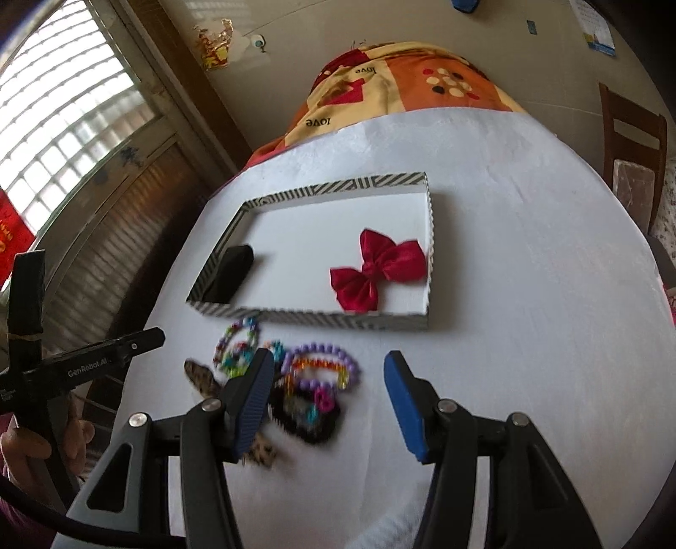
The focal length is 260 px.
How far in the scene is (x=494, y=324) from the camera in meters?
0.210

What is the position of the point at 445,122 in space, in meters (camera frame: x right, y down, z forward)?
(0.211, -0.293, 0.353)

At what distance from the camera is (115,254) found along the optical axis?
44.4 cm

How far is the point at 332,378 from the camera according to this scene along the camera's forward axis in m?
0.240

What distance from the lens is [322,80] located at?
54.2 centimetres

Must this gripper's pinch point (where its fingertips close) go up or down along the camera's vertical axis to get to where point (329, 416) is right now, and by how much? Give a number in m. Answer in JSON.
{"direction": "down", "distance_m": 0.077}

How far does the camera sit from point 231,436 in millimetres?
66

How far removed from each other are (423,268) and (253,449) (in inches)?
9.73

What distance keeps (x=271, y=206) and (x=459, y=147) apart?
35.2 centimetres

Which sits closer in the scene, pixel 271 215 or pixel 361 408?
pixel 361 408

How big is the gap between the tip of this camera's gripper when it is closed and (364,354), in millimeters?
125

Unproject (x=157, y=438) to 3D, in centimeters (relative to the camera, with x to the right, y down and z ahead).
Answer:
(-5.4, 4.8, 5.9)

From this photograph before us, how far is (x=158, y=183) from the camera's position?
54.4 cm

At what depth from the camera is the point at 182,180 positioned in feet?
2.048

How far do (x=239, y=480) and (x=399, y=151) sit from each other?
1.672 ft

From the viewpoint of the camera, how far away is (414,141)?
14.61 inches

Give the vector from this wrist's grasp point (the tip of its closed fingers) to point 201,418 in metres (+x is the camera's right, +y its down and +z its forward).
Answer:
(-0.041, 0.005, -0.062)

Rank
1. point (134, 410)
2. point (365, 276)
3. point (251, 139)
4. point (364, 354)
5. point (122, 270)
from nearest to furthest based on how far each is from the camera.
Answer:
1. point (364, 354)
2. point (365, 276)
3. point (134, 410)
4. point (122, 270)
5. point (251, 139)

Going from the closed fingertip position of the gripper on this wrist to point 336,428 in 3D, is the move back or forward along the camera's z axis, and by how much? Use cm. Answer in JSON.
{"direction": "forward", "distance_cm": 8.2}

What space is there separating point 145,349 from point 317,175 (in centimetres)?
38.6

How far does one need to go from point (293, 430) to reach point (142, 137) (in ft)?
2.415

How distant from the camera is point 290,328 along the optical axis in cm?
29.4

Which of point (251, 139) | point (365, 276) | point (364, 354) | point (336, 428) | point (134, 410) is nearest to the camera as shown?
point (336, 428)

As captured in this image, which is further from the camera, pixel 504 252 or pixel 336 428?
pixel 504 252

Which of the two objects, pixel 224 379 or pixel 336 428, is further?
pixel 224 379

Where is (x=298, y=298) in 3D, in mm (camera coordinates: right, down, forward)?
(-34, 12, 317)

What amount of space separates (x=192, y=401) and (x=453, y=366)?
30.7 cm
